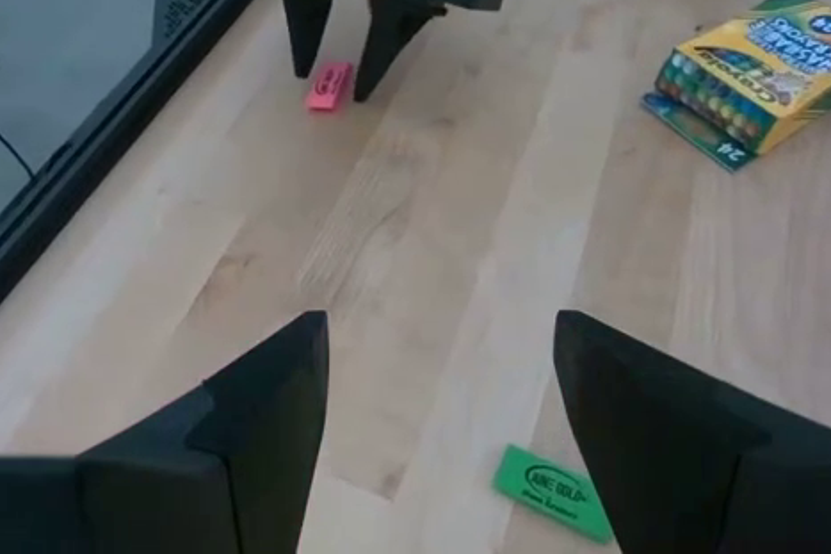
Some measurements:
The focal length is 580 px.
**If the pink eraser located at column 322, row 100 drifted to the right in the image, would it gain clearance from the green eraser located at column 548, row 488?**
No.

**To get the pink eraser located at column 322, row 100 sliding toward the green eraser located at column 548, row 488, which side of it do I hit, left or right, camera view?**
Left.

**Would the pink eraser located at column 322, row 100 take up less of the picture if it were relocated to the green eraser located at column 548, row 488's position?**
No.

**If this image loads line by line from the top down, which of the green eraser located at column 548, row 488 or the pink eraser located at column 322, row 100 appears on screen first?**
The pink eraser.

